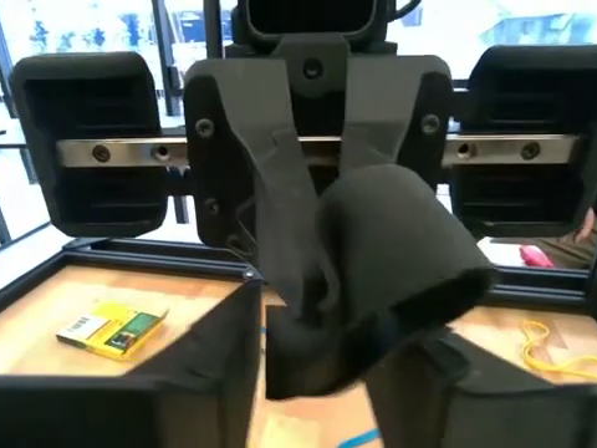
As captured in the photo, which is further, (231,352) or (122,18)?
(122,18)

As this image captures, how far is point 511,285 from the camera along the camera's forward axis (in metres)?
0.52

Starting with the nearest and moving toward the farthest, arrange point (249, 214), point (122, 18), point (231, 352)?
point (231, 352) → point (249, 214) → point (122, 18)

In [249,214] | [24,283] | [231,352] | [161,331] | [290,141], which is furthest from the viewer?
[24,283]

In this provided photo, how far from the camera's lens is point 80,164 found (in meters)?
0.13

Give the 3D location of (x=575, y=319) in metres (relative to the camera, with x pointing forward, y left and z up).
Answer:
(0.484, -0.318, -0.110)

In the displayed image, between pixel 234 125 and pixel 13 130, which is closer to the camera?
pixel 234 125

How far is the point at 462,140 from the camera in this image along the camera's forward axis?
0.437ft

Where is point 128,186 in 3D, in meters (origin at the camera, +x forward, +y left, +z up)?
(0.146, 0.064, 0.014)

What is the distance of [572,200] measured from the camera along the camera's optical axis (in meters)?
0.14

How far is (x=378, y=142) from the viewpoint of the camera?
0.336ft

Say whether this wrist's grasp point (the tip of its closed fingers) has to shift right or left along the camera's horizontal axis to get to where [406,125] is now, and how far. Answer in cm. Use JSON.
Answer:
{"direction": "right", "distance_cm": 2.6}

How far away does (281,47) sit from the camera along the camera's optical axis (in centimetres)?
13.2

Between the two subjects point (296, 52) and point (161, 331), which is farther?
point (161, 331)

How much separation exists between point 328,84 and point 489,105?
0.05 m

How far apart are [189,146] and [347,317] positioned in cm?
7.7

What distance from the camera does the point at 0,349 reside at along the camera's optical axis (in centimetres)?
42.7

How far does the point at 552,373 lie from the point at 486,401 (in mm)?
429

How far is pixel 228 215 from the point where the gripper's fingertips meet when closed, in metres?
0.04

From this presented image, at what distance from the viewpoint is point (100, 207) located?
14.6 centimetres

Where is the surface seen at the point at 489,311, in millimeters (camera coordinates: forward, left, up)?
(496, -227, -105)

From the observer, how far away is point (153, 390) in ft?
0.11

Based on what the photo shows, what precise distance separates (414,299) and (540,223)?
113 mm

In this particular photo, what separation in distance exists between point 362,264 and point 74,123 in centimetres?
11.8

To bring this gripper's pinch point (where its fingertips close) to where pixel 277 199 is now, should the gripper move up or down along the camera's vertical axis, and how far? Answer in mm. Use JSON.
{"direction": "up", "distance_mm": 25}

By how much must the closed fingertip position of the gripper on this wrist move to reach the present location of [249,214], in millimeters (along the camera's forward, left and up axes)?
(16, 17, 23)

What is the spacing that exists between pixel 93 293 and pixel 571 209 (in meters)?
0.55
